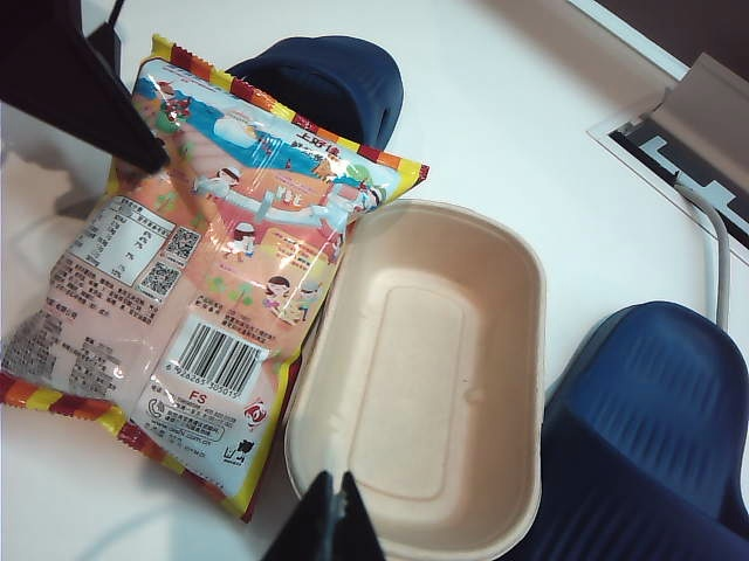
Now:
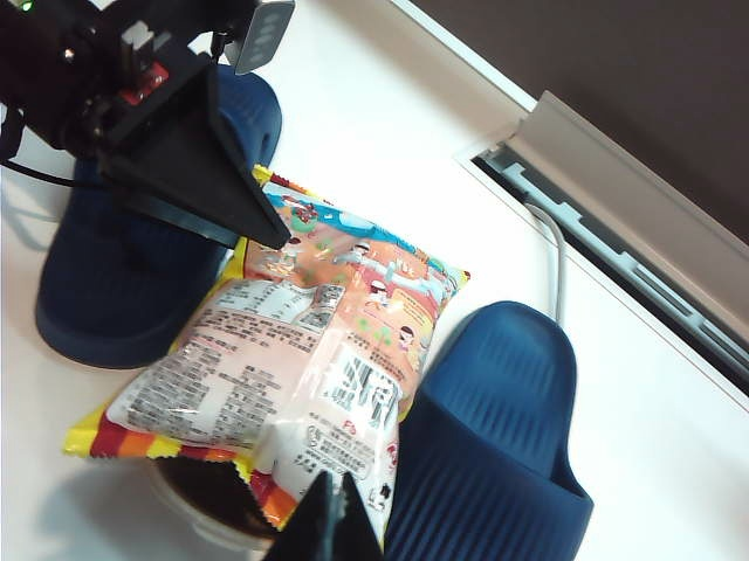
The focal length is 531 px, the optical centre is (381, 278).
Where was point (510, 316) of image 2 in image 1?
[666, 319]
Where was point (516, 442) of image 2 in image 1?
[675, 472]
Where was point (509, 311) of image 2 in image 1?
[665, 314]
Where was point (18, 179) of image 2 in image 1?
hidden
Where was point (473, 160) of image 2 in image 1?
[611, 135]
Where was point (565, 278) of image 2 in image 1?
[729, 275]
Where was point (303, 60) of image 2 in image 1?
[421, 30]
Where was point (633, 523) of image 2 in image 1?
out of view
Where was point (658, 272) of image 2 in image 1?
out of view
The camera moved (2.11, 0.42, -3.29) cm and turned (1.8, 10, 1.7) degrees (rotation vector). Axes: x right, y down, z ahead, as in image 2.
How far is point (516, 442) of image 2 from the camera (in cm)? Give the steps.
Same point in image 1: (675, 472)
Lens distortion: small
Without the rotation = (675, 472) rotated by (-1.8, -10, -1.7) degrees = (571, 469)
Shift in x = 571 - 516 = 55 px
Pixels from centre = 571 - 381 = 190 px
Depth = (focal length · move right - pixels from centre · move ahead) / shift = (531 · 2.11 - 190 · (-3.29)) / 55 = (1120.41 - (-625.1)) / 55 = 1745.51 / 55 = 31.7 cm
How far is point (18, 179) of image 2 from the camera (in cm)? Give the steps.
Same point in image 1: hidden, so can't triangulate
Depth by eye ≈ 35.6 cm
